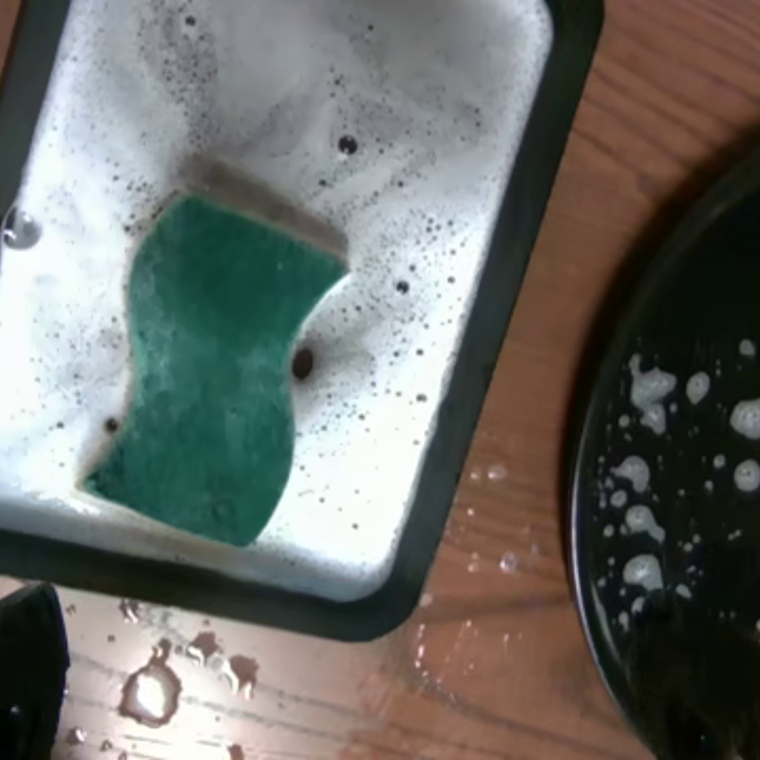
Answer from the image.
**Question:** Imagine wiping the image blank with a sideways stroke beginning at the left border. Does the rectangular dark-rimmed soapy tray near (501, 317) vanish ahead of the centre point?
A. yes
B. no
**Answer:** B. no

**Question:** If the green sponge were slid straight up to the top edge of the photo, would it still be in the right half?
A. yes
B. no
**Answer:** B. no

